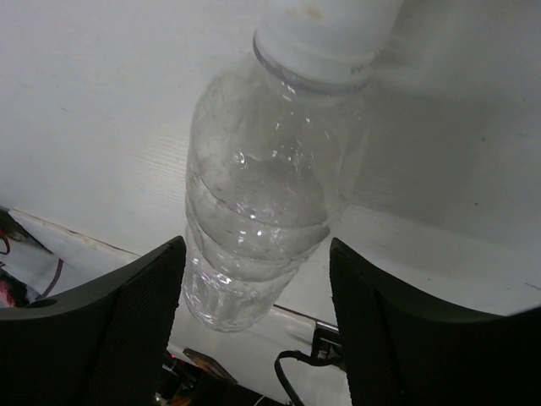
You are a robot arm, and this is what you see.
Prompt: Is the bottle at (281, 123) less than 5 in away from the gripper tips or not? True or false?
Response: true

